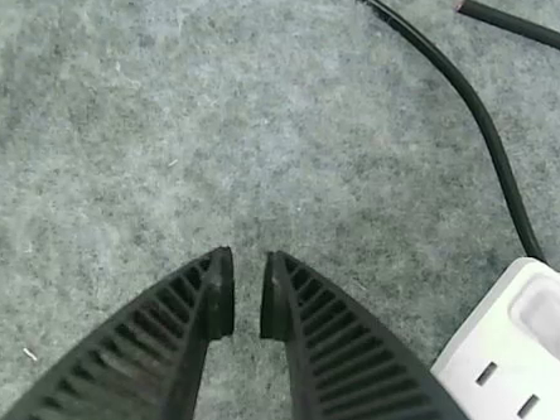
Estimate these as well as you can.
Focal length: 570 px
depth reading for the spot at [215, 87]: 16.7 cm
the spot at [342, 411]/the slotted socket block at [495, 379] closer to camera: The spot at [342, 411]
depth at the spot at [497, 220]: 17.8 cm
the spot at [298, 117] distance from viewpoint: 17.0 cm
